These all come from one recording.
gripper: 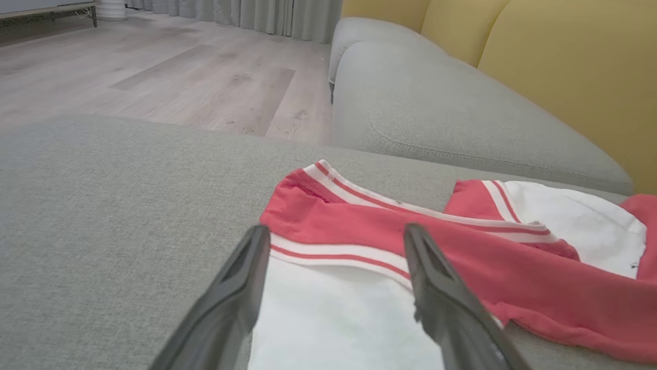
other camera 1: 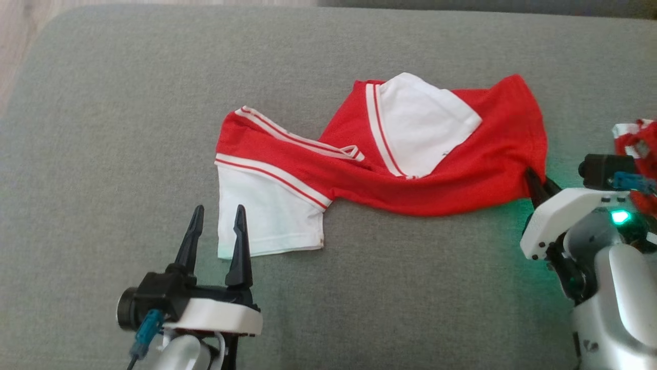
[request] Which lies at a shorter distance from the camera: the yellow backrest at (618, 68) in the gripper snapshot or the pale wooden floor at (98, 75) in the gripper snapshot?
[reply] The yellow backrest.
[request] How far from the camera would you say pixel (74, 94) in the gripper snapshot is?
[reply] 1.37 m.
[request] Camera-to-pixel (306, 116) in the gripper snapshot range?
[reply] 1.57 m.
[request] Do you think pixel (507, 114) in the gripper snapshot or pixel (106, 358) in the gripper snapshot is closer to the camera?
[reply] Pixel (106, 358) in the gripper snapshot.
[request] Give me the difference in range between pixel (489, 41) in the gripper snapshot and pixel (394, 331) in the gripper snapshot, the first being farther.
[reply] 1.28 m.
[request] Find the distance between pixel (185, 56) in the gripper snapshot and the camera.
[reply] 2.13 m.
